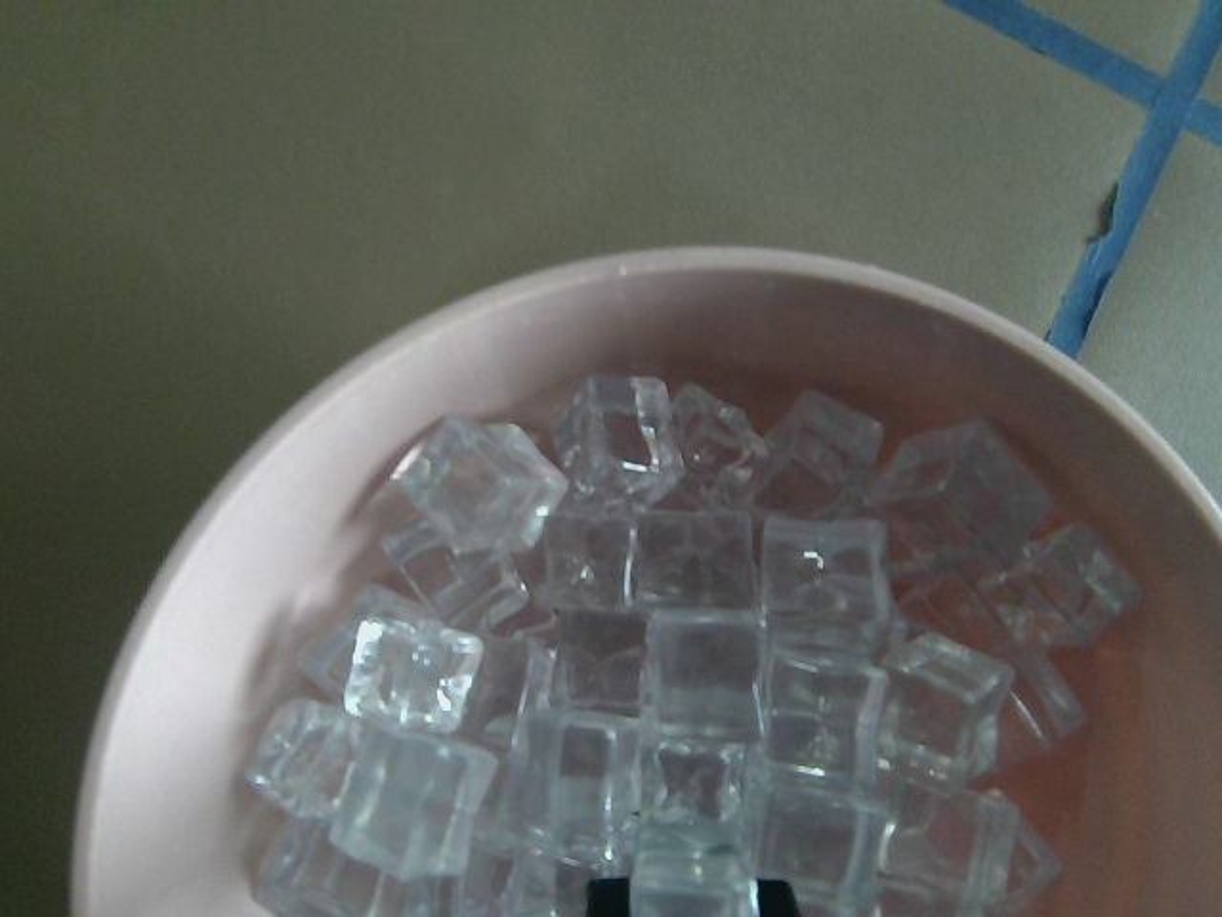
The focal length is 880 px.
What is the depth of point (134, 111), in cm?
23.6
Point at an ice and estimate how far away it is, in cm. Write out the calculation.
Position in the image: (482, 482)
Edge pixels: (431, 432), (537, 537)
Size in pixels = sqrt((537 - 431)**2 + (537 - 432)**2) = 149 px
Actual size ~ 3.0 cm
Depth = focal length * actual size / size in pixels = 880 * 3.0 / 149 = 17.7 cm
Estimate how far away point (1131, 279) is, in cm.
24.5
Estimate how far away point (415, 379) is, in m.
0.15
